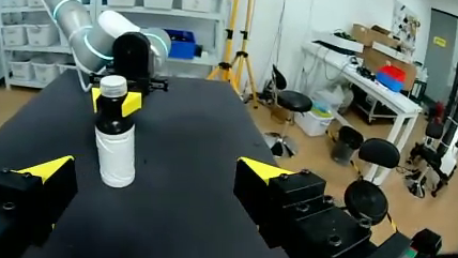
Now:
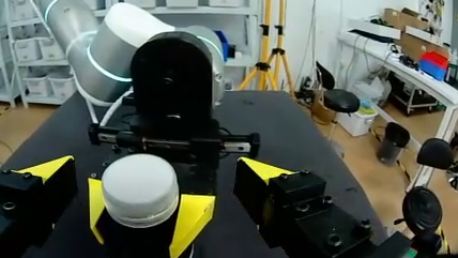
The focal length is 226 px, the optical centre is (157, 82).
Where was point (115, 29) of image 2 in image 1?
[104, 27]
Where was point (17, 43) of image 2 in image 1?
[6, 28]
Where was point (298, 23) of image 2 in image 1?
[263, 30]
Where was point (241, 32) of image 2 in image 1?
[210, 34]
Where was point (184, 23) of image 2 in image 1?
[158, 22]
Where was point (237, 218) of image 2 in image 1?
[169, 147]
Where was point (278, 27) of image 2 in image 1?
[244, 32]
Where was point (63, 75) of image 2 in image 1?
[45, 61]
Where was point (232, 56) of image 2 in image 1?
[199, 55]
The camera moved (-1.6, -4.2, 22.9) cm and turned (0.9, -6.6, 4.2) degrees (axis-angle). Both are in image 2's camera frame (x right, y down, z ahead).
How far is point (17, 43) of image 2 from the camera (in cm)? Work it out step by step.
Same point in image 1: (6, 28)
Lens distortion: too large to triangulate
Depth by eye ≈ 189.2 cm
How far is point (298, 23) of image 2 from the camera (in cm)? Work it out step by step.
Same point in image 1: (263, 30)
Lens distortion: too large to triangulate
Depth by eye ≈ 195.7 cm
